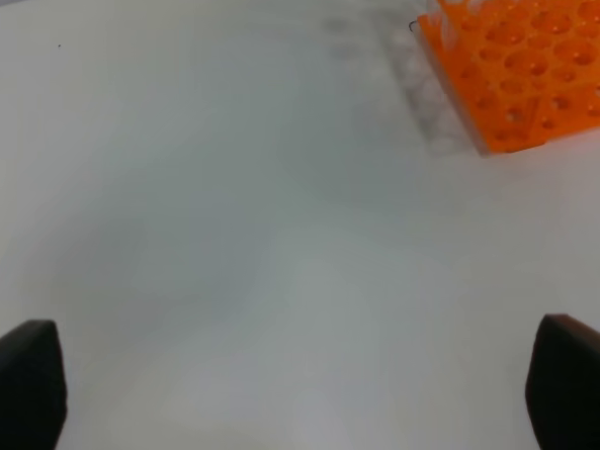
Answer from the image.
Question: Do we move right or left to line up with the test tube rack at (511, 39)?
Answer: The test tube rack at (511, 39) lies to the gripper's right.

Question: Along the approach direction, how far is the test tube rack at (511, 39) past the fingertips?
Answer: Measured along the approach axis, the fingertips are short of the test tube rack at (511, 39) by 0.342 m.

